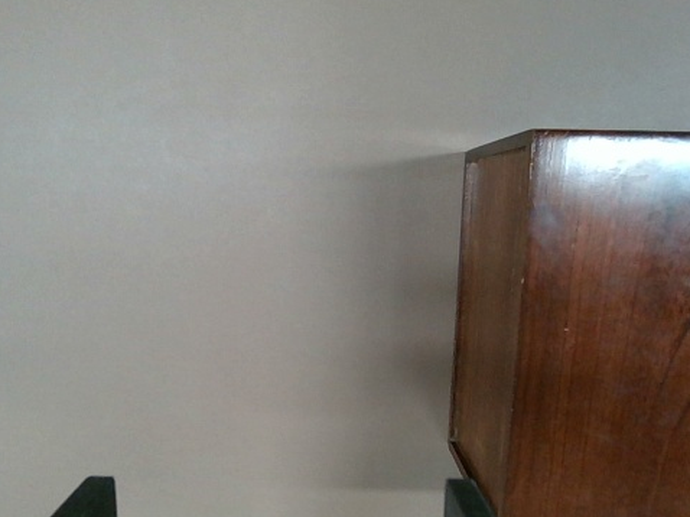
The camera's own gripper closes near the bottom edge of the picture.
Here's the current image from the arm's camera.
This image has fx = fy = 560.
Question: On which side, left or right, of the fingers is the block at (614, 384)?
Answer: right

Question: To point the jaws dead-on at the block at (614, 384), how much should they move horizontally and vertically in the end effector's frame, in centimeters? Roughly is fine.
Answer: right 25cm, then down 3cm

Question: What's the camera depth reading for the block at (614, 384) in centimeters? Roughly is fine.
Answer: 44cm

